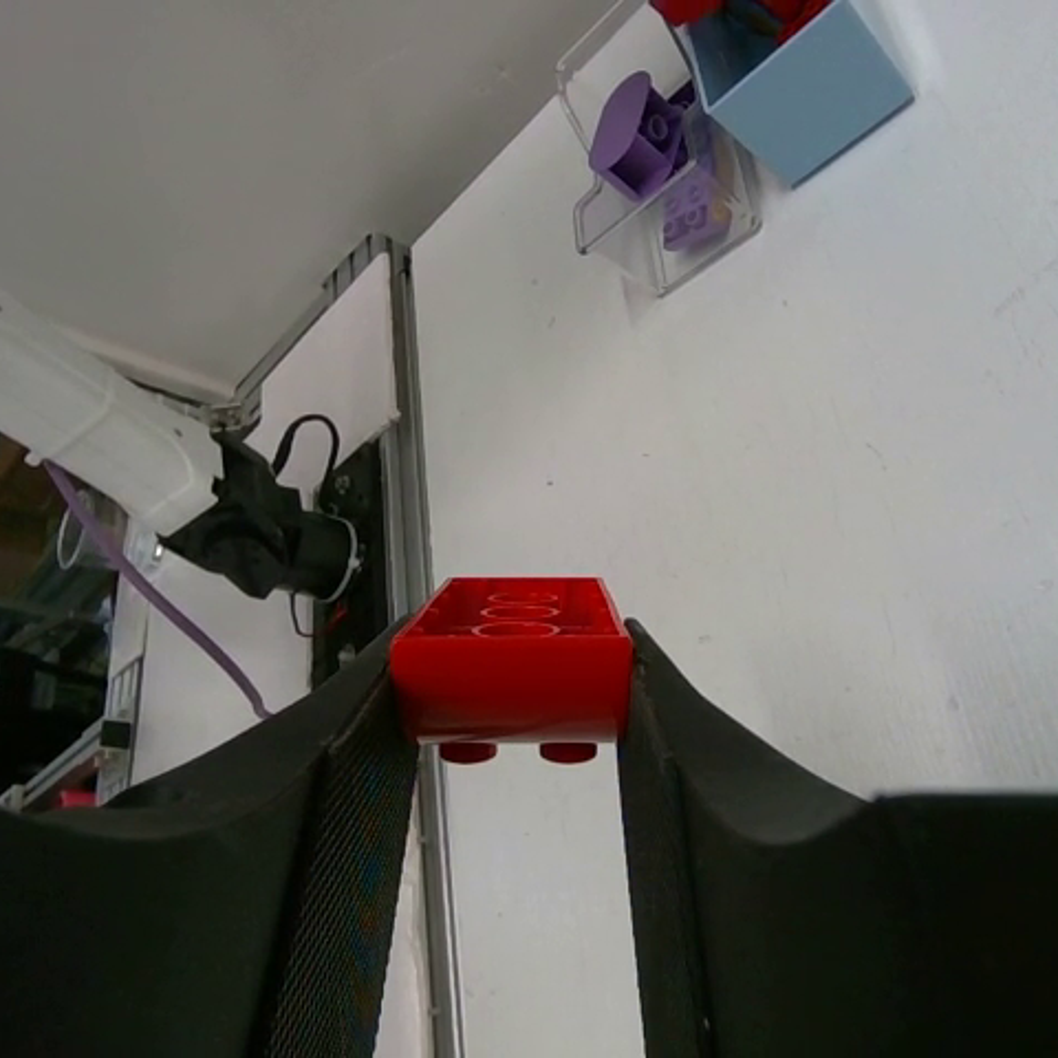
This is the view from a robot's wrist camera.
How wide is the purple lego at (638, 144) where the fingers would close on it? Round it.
6 cm
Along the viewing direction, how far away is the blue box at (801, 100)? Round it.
40 cm
